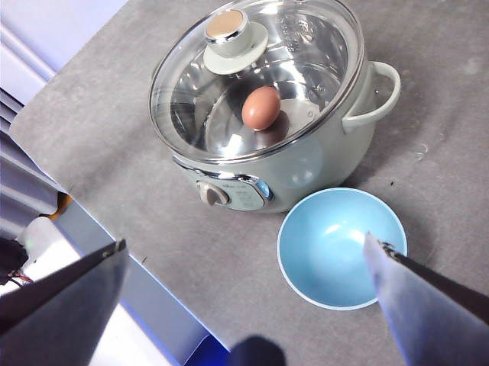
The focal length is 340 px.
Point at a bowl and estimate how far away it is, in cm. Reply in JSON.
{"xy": [339, 247], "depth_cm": 37.3}
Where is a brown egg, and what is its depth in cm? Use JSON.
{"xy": [260, 107], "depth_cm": 40.1}
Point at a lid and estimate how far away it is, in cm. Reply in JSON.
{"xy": [306, 46], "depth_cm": 39.5}
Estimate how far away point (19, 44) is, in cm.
106.6
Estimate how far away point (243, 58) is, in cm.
32.5
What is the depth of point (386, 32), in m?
0.505
